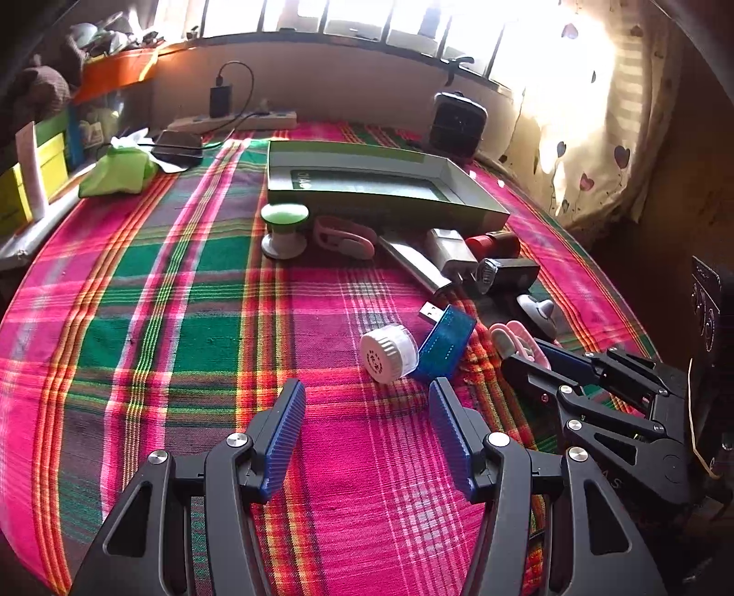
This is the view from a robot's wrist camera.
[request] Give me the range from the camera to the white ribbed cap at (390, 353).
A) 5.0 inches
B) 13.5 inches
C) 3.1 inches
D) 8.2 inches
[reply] A)
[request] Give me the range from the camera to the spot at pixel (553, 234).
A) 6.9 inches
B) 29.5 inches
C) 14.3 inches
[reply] C)
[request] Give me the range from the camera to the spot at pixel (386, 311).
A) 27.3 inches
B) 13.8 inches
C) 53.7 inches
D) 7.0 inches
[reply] D)
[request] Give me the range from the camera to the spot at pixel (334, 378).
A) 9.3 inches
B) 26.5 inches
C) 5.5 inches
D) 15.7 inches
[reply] C)
